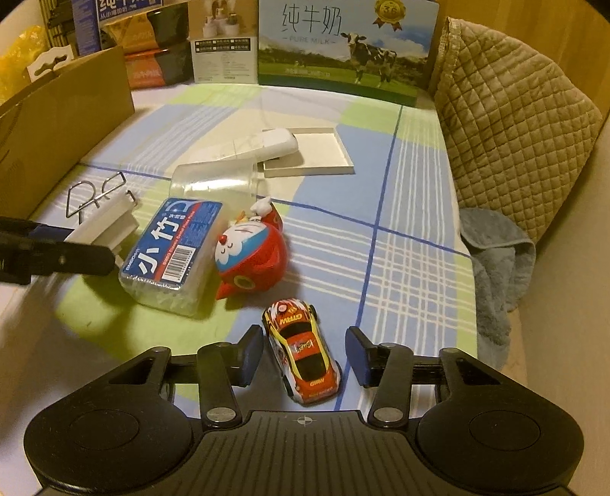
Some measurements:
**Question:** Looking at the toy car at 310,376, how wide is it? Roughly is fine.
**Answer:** 1 in.

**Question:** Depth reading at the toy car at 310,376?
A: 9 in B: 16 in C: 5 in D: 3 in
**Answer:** C: 5 in

